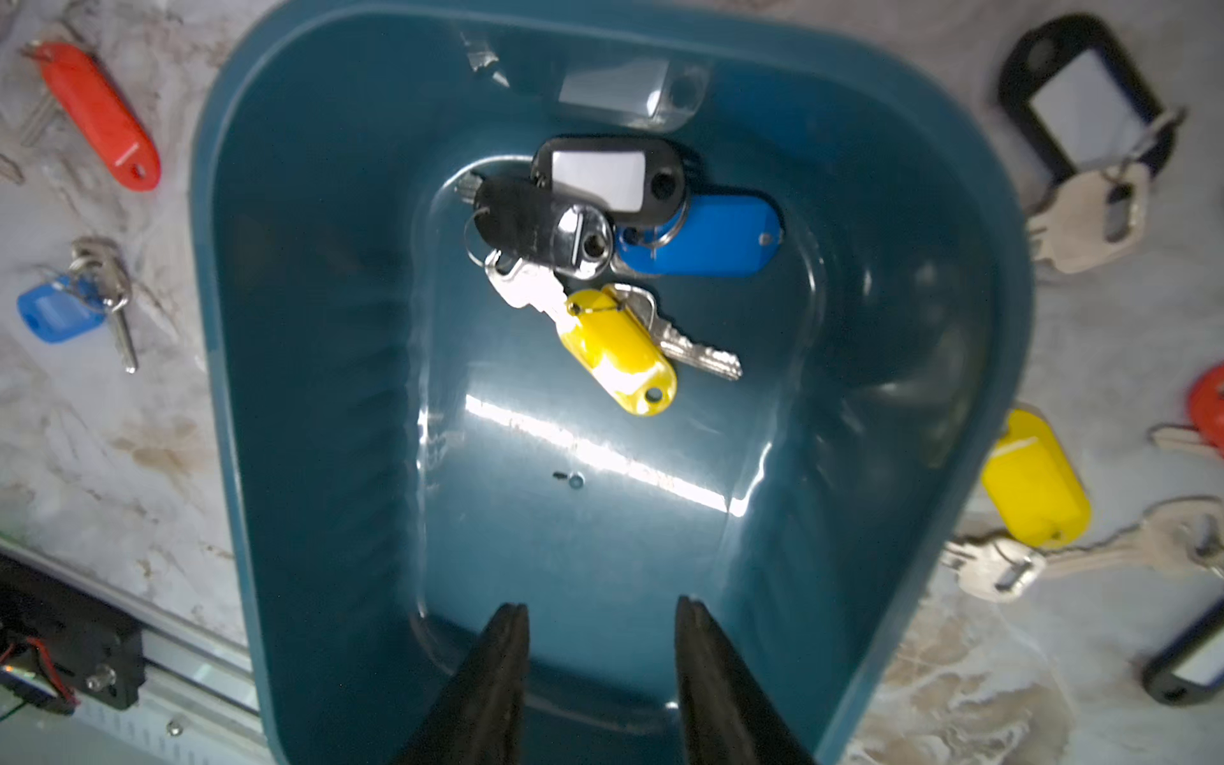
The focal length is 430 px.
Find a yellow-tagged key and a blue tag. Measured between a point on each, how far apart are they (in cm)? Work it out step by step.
Yellow-tagged key: pixel (605, 338), depth ~ 14.0 cm
Blue tag: pixel (728, 237), depth ~ 12.6 cm
Offset across the image ~ 4.5 cm
Depth offset = 14.0 - 12.6 = 1.4 cm
Total distance = sqrt(offset across the image**2 + depth offset**2) = sqrt(4.5**2 + 1.4**2) = 4.7 cm
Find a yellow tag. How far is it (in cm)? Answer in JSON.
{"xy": [1030, 482], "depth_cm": 13.8}
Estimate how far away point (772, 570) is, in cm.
14.4
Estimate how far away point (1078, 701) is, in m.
0.161
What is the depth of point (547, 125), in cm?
12.5
